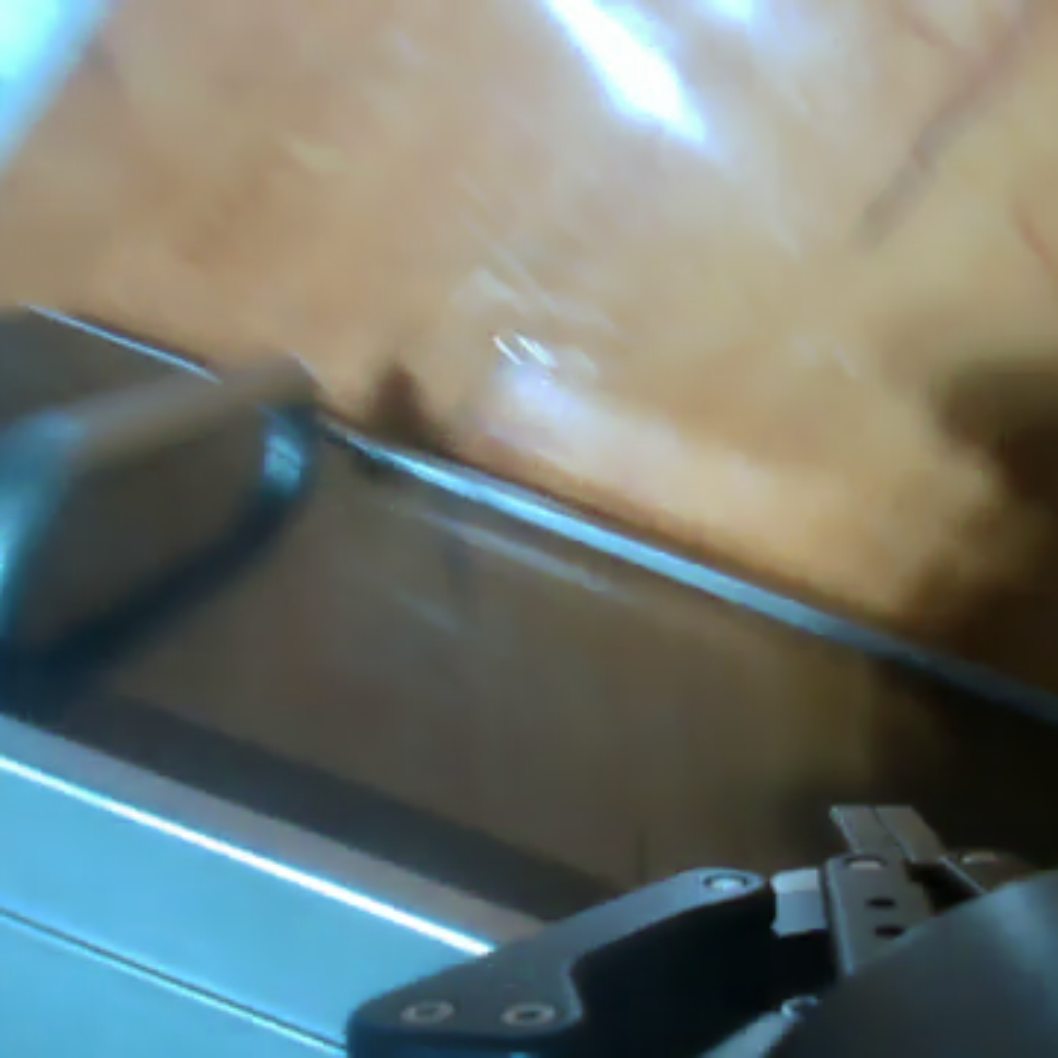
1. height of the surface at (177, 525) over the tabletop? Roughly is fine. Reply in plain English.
It's 17 cm up.
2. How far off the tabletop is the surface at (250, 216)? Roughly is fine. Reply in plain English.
It's 0 cm up.
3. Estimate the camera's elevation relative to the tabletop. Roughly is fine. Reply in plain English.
It's 44 cm up.
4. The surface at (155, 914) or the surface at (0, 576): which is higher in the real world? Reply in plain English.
It's the surface at (155, 914).
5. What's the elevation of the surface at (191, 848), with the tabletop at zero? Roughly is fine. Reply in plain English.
It's 27 cm up.
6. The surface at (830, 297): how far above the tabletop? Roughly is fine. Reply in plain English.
Its height is 0 cm.
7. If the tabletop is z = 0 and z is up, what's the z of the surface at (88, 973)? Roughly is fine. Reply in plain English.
It's 27 cm up.
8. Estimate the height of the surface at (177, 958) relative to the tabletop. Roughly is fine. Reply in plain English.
Its height is 27 cm.
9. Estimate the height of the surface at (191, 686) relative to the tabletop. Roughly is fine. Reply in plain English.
Its height is 22 cm.
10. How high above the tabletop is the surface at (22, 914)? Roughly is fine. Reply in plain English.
Its height is 27 cm.
